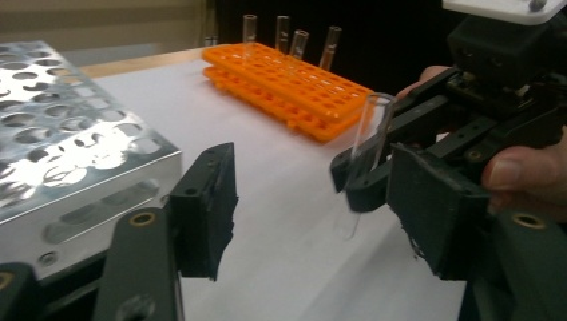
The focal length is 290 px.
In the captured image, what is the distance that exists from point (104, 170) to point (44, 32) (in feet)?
5.07

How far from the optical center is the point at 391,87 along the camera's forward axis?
108.6 centimetres

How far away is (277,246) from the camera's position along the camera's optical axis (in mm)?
229

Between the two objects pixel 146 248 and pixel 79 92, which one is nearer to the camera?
pixel 146 248

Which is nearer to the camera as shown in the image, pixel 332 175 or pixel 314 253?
pixel 332 175

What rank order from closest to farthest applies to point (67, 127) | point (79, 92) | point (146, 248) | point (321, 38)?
1. point (146, 248)
2. point (67, 127)
3. point (79, 92)
4. point (321, 38)

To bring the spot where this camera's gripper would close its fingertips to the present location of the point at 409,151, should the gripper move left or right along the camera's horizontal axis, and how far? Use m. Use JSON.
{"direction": "right", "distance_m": 0.029}

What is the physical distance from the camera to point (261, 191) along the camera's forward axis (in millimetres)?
277

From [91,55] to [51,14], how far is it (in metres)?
0.57

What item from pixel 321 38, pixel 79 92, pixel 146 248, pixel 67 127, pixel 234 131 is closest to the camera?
pixel 146 248

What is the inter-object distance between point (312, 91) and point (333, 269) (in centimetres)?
22.9

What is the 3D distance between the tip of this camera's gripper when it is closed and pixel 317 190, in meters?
0.18

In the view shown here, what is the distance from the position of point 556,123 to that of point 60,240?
0.27 m

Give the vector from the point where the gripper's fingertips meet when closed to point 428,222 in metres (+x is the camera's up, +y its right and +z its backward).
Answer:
(-0.011, 0.029, 0.034)

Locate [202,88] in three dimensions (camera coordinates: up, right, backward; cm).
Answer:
(10.7, -12.0, -43.9)

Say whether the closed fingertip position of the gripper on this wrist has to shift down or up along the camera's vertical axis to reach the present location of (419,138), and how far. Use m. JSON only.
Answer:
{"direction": "up", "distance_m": 0.021}

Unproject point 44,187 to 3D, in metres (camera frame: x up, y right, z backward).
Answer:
(-0.014, -0.121, -0.147)

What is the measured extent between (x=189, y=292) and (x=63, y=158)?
11.2 cm

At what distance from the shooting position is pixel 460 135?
16.6 cm

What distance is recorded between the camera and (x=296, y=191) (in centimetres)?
28.5

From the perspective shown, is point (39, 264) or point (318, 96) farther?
point (318, 96)

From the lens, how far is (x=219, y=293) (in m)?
0.19

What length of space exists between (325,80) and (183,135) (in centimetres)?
21.2

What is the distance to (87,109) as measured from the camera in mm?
211

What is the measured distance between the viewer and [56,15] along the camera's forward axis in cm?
125.9

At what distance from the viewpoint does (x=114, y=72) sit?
0.48 m

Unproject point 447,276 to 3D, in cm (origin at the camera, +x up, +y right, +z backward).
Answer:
(-3.0, 4.3, -7.5)
